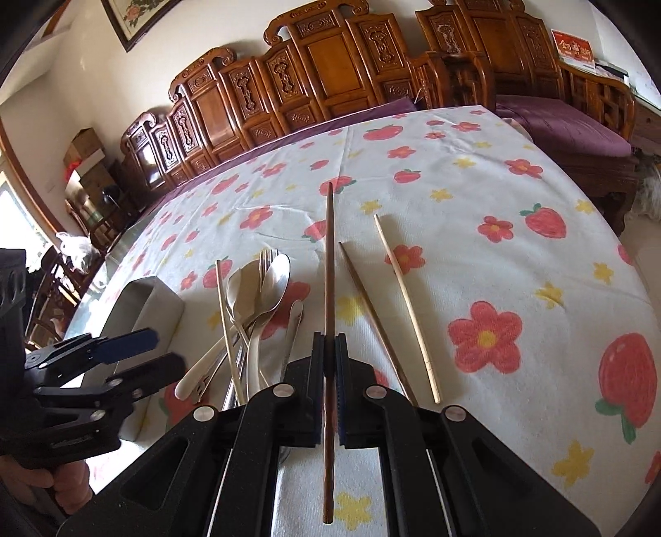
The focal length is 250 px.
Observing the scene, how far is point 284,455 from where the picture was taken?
14.1cm

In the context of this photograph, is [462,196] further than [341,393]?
Yes

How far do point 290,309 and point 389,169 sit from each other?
0.23 metres

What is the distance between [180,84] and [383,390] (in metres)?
1.72

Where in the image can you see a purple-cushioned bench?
(566, 124)

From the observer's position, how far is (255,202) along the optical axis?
0.40m

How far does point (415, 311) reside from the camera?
17.9 centimetres

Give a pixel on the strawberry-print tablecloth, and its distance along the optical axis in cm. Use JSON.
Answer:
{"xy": [517, 256], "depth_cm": 17.0}

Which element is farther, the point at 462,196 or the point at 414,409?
the point at 462,196

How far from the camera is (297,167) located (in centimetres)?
43.6

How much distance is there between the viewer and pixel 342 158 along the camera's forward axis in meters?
0.40

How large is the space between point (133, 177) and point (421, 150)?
209.8 cm

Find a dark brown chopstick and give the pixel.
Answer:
(329,256)

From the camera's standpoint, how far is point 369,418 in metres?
0.07

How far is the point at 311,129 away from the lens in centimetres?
98.5

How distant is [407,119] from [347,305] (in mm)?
450

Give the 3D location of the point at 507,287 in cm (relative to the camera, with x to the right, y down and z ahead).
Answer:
(13.6, 0.7, 15.9)

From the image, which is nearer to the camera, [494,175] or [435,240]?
[435,240]

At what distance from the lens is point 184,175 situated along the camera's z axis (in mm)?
1373

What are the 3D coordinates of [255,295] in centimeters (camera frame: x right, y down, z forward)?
(-6.4, 1.4, 21.4)
